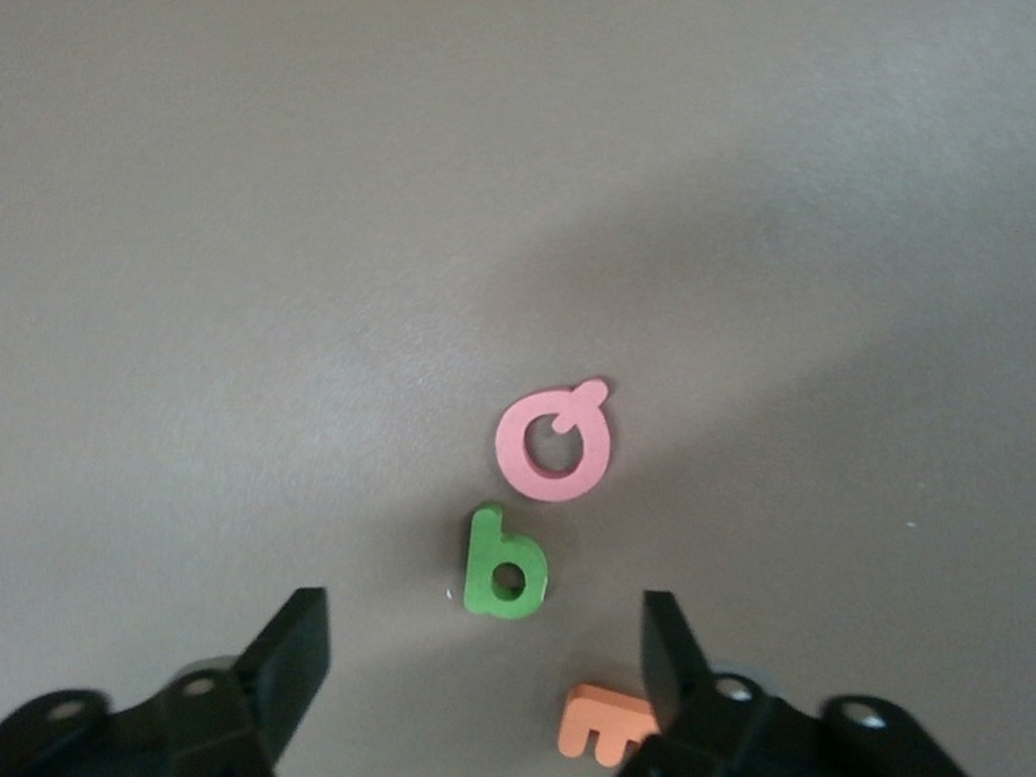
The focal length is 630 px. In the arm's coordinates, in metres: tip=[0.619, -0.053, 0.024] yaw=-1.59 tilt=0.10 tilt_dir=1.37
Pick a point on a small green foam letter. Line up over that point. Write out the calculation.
Small green foam letter: at (494, 549)
Going straight down, the gripper lands at: (495, 599)
Gap right in the picture: about 0.000 m
Gap up in the picture: about 0.015 m
Picture right, in the arm's axes = (cos(yaw), sin(yaw)) = (cos(-1.59), sin(-1.59)) = (-0.019, -1.000)
Picture up, in the arm's axes = (-sin(yaw), cos(yaw)) = (1.000, -0.019)
Move = gap right * picture right + gap up * picture up = 0.000 * (-0.019, -1.000) + 0.015 * (1.000, -0.019) = (0.015, 0.000) m
New position = tip + move = (0.619, -0.053) + (0.015, 0.000) = (0.634, -0.053) m
Distance to move = sqrt(0.015^2 + 0.000^2) = 0.015 m
Lined up before moving (within 0.02 m)? 0.015 < 0.02, so yes
